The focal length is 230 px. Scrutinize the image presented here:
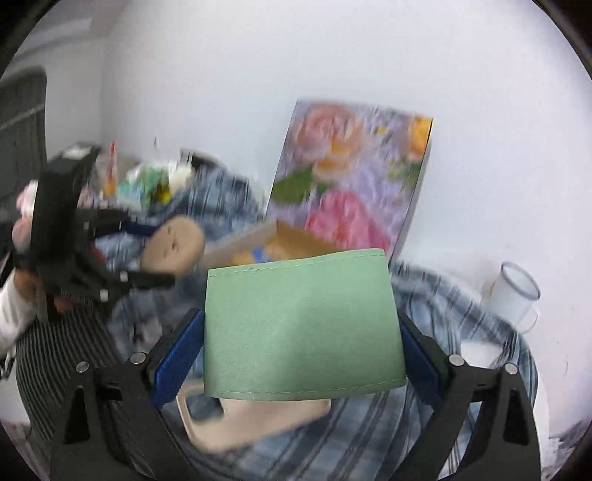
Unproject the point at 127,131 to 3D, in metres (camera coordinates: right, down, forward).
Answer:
(-1.162, -0.804, 1.104)

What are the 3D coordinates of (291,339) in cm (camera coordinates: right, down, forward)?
(-0.2, 4.1, 9.6)

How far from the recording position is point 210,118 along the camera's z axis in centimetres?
64.4

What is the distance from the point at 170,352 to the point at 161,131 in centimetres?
114.5

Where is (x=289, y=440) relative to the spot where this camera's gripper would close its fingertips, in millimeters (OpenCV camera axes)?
(-7, 150, 31)

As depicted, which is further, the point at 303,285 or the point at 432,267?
the point at 432,267

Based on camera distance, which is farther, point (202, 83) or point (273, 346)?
point (202, 83)

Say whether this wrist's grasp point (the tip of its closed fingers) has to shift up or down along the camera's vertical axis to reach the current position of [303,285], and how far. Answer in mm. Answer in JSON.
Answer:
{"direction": "up", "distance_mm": 18}

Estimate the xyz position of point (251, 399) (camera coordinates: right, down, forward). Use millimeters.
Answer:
(-20, 68, 85)

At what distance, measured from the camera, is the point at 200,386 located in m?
0.190

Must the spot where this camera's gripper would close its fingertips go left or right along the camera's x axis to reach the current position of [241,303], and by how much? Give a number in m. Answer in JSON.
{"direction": "left", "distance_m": 0.027}

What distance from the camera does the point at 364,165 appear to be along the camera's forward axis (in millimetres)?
385

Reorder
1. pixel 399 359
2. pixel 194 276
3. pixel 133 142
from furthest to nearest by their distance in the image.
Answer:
pixel 133 142 → pixel 194 276 → pixel 399 359

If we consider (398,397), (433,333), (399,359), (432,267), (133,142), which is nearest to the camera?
(399,359)

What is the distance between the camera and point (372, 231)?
1.294 feet

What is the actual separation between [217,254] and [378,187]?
0.298m

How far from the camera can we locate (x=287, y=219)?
0.498 m

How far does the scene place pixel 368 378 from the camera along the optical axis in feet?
0.271

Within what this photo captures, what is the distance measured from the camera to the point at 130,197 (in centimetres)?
46.2

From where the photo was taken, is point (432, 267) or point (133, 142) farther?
point (133, 142)

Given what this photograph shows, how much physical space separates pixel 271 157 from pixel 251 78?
0.825 feet

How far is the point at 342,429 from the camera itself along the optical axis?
0.170m

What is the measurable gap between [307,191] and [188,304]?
0.314 metres

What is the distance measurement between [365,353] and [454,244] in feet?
1.465

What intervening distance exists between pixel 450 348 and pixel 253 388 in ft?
0.862

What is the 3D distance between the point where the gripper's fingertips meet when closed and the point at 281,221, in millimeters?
318

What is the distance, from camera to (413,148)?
1.077 ft
